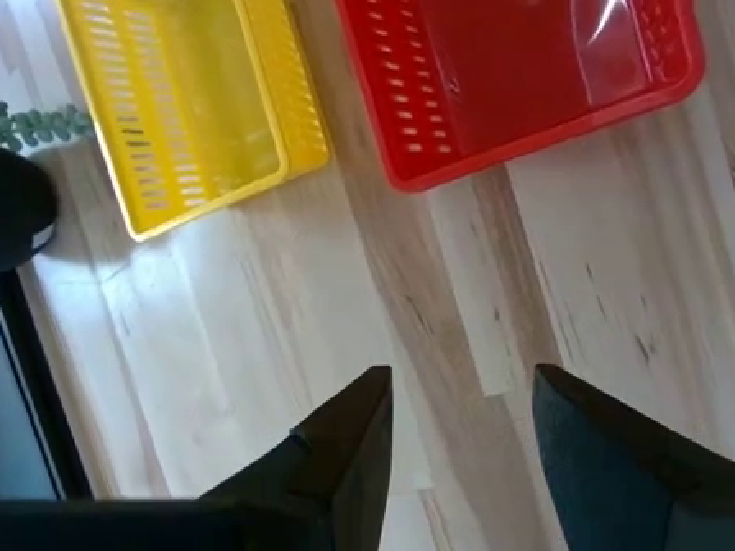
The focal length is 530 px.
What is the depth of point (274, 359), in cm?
33.4
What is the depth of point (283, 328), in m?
0.33
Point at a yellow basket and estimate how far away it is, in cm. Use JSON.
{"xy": [192, 68], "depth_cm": 32.0}
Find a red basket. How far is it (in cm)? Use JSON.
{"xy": [494, 76], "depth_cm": 24.6}
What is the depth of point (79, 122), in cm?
34.9
